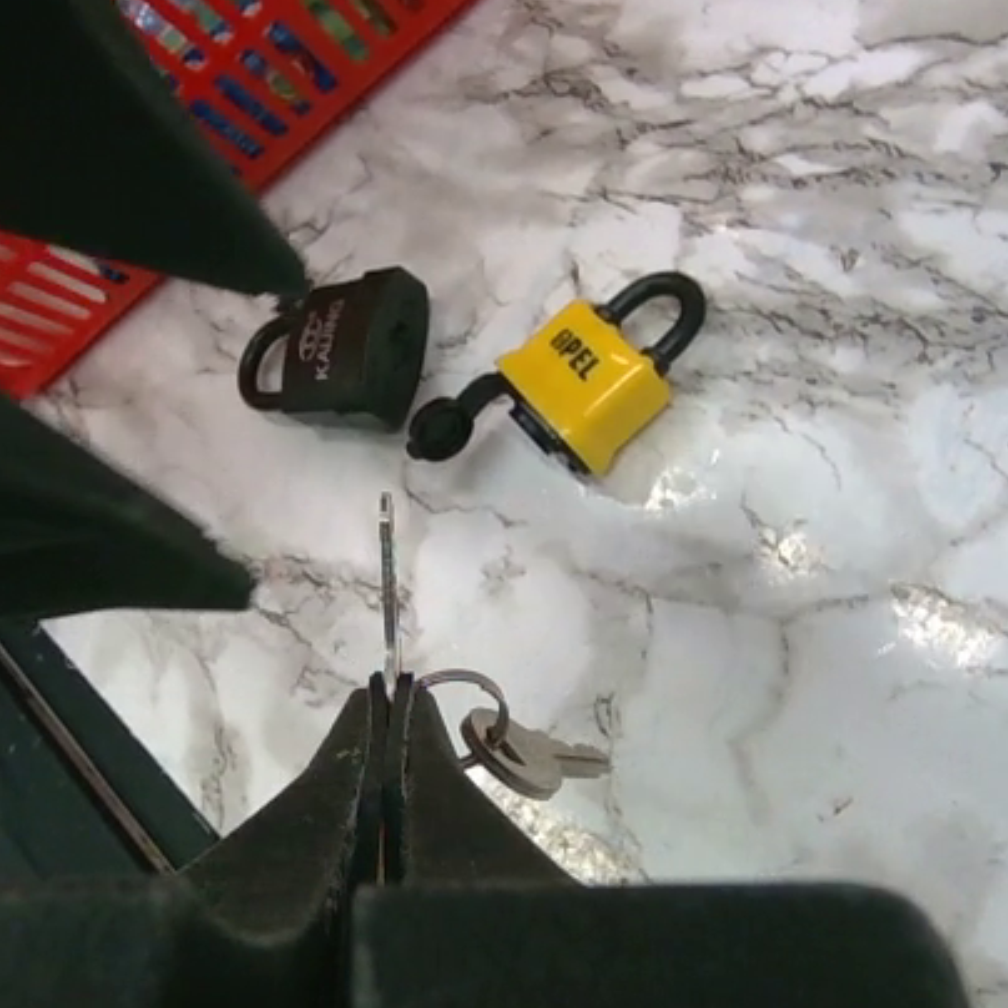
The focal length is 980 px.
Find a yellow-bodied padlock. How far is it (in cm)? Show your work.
Location: (587, 390)
Edge pixels: (533, 339), (616, 458)
Span in pixels = √((616 - 533)² + (458 - 339)²) = 145 px
Real span ≈ 4.6 cm
Distance = focal length · real span / span in pixels = 980 · 4.6 / 145 = 31.1 cm
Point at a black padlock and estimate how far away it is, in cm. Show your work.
Location: (360, 335)
Edge pixels: (325, 417), (342, 286)
Span in pixels = √((342 - 325)² + (417 - 286)²) = 132 px
Real span ≈ 5.0 cm
Distance = focal length · real span / span in pixels = 980 · 5.0 / 132 = 37.1 cm
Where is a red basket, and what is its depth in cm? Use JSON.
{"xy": [265, 56], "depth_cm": 38.0}
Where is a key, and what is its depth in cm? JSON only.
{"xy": [532, 764], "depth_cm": 16.4}
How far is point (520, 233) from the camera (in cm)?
35.6
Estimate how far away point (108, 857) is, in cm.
40.3
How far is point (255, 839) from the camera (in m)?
0.09
